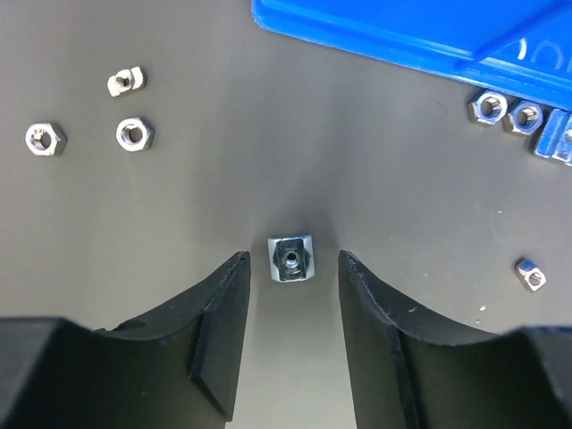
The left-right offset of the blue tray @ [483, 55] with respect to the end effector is 0.068 m to the right.
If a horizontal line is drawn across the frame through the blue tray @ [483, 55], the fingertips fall below it.
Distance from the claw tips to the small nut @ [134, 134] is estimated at 0.087 m.
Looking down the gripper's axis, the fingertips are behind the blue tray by 0.043 m.
